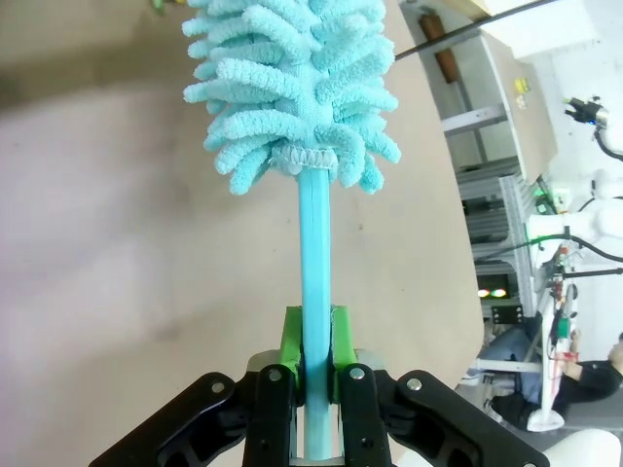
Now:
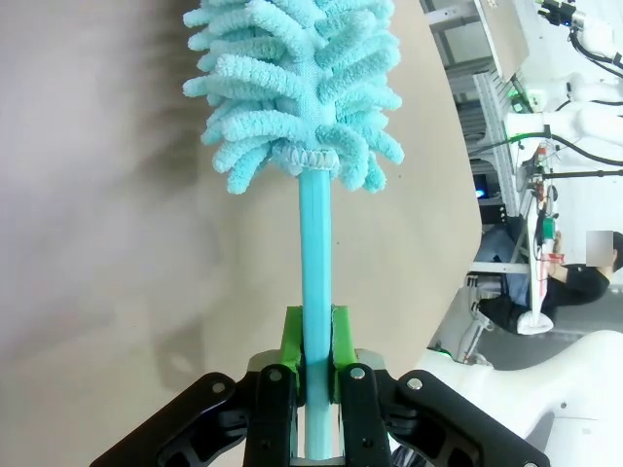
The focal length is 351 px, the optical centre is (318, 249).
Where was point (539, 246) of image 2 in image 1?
[553, 345]
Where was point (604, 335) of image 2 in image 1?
[590, 435]
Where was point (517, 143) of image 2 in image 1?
[537, 245]
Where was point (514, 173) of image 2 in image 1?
[533, 275]
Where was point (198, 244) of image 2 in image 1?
[229, 339]
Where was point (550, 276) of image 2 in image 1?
[564, 374]
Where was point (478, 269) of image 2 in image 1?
[493, 367]
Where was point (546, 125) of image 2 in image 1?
[566, 227]
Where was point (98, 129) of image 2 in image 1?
[163, 243]
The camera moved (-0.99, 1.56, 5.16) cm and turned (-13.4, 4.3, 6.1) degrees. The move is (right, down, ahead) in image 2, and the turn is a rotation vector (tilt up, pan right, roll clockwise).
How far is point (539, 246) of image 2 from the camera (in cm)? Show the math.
In image 1: (553, 345)
Lens distortion: too large to triangulate
Estimated depth: about 119.2 cm
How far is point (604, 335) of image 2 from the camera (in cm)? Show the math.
In image 1: (590, 435)
Lens distortion: too large to triangulate
Estimated depth: about 32.2 cm
